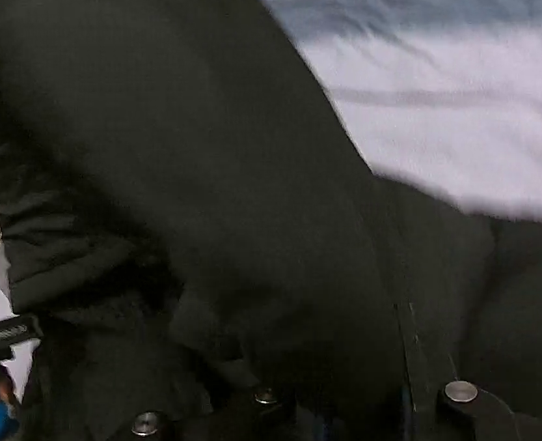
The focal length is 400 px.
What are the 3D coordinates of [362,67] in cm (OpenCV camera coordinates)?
(10.6, -18.8, 45.8)

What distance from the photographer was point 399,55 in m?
0.439

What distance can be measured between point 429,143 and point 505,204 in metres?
0.099

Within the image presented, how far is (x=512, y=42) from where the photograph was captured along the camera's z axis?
0.357 metres

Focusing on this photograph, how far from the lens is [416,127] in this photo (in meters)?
0.347

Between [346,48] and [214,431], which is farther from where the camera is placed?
[346,48]

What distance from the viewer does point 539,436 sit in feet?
0.190

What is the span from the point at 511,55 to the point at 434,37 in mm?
112

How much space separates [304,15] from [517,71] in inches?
18.11

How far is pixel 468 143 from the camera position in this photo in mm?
304

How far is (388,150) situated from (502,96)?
0.403ft

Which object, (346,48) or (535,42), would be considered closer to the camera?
(535,42)

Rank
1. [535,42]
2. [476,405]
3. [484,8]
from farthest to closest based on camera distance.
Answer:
[484,8] → [535,42] → [476,405]

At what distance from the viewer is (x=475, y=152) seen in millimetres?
294

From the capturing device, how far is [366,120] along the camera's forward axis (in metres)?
0.390

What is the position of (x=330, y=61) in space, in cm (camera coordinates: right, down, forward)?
(7.3, -21.4, 50.9)

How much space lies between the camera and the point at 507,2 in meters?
0.409

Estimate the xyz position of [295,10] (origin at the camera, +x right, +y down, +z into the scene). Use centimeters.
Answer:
(3.0, -41.5, 72.4)

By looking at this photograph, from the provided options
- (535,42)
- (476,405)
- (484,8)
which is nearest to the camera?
(476,405)

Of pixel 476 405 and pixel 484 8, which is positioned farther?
pixel 484 8

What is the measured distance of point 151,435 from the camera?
70 mm

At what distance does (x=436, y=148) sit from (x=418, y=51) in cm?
17.9

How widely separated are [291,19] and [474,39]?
40.0 centimetres
